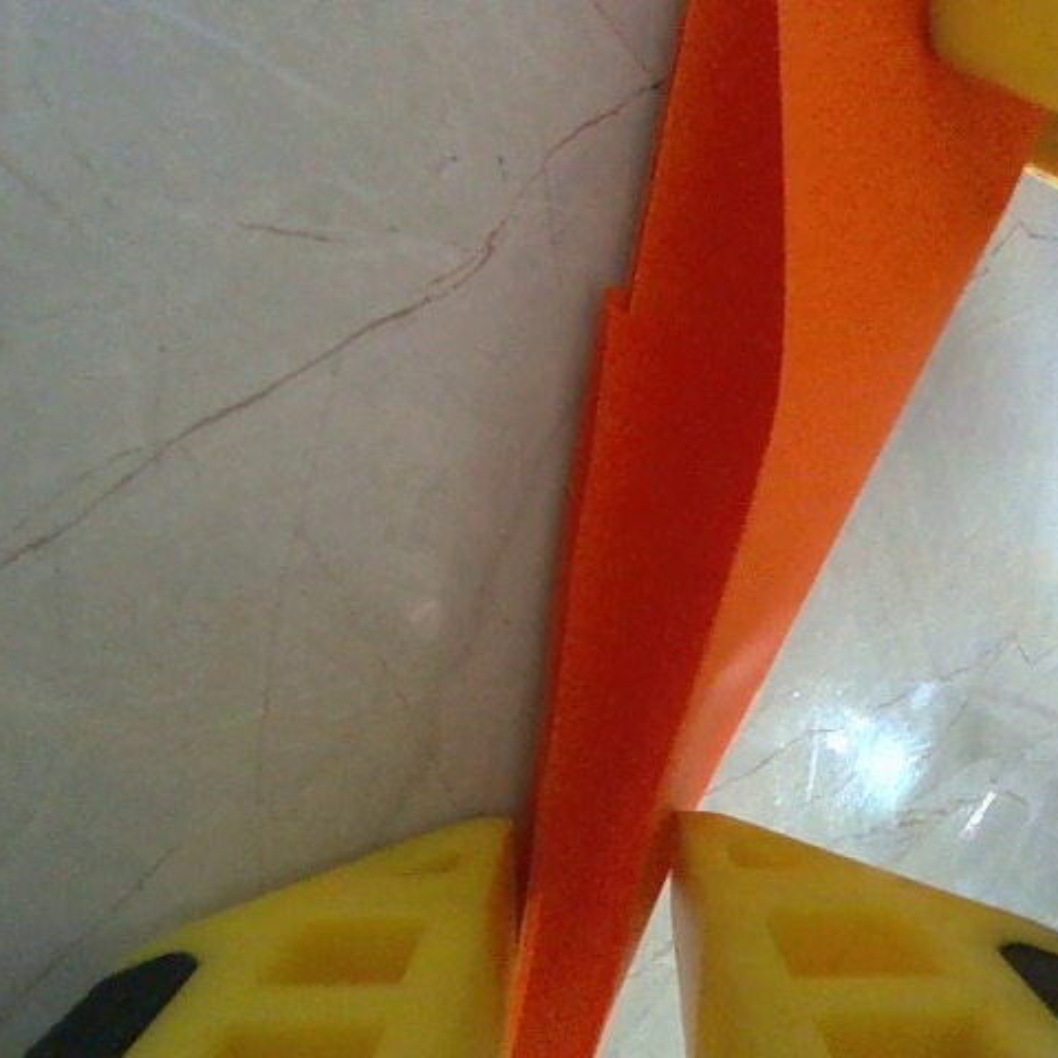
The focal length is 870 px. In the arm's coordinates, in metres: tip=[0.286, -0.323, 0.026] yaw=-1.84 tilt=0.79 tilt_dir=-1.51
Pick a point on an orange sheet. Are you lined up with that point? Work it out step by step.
Orange sheet: at (834, 177)
Spot straight below the gripper: (592, 859)
Error right in the picture ≈ 0.032 m
Error up in the picture ≈ 0.072 m
Picture right, in the arm's axes = (cos(yaw), sin(yaw)) = (cos(-1.84), sin(-1.84)) = (-0.266, -0.964)
Picture up, in the arm's axes = (-sin(yaw), cos(yaw)) = (0.964, -0.266)
Move = error right × picture right + error up × picture up = 0.032 × (-0.266, -0.964) + 0.072 × (0.964, -0.266) = (0.061, -0.050) m
Goal = tip + move = (0.286, -0.323) + (0.061, -0.050) = (0.347, -0.373) m
Distance to move = √(0.061² + (-0.050)²) = 0.079 m
Lined up (within 0.02 m)? 0.079 ≥ 0.02, so no
